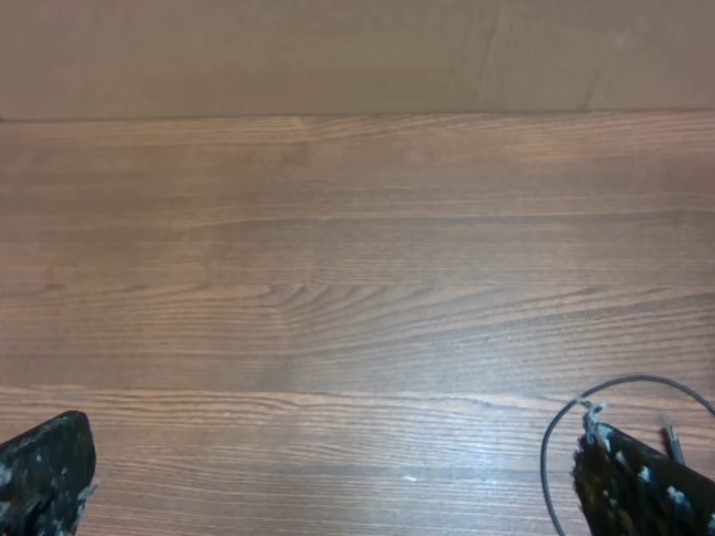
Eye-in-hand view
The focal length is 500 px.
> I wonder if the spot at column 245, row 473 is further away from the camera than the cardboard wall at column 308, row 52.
no
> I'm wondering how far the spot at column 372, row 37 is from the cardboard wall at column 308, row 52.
3.1 inches
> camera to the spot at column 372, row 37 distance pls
22.7 inches
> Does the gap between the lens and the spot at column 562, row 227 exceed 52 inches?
no
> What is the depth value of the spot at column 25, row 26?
22.2 inches
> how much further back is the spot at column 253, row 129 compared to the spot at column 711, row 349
5.7 inches
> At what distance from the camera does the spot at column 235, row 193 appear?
24.9 inches
